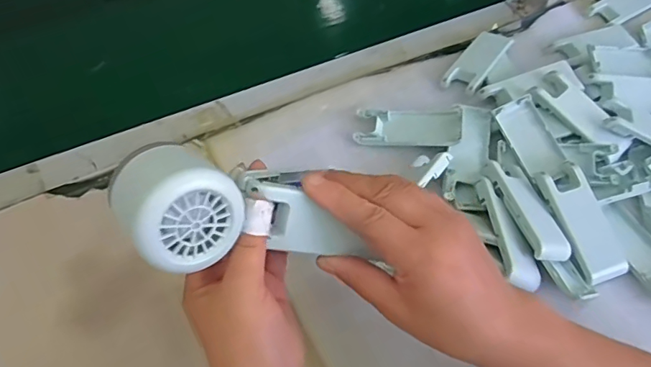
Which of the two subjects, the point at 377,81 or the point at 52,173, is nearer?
the point at 52,173

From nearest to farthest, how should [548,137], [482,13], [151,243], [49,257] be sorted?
[151,243] → [49,257] → [548,137] → [482,13]

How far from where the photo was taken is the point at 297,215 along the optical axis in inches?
11.15

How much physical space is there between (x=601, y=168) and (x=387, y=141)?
7.89 inches

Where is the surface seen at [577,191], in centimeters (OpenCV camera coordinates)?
(21.3, 0.6, 41.4)

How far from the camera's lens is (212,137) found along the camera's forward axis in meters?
0.481

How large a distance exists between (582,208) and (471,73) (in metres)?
0.185

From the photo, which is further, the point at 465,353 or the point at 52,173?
the point at 52,173

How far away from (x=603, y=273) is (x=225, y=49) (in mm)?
675

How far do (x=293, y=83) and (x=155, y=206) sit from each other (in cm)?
34.1

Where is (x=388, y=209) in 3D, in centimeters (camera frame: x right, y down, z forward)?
(3.5, 1.4, 26.9)

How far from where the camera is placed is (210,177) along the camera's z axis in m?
0.246

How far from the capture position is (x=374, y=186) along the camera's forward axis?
11.04 inches

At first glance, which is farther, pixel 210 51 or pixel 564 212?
pixel 210 51

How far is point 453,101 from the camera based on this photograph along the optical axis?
50.4cm

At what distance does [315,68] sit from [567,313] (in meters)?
0.358

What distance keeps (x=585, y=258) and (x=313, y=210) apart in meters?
0.255

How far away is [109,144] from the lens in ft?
1.586

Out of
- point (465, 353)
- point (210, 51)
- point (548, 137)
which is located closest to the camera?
point (465, 353)

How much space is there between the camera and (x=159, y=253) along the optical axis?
0.239m

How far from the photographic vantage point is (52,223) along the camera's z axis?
42.6 centimetres

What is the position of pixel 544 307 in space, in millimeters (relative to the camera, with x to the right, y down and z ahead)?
(130, 74, 290)

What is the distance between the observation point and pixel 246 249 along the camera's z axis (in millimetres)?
268
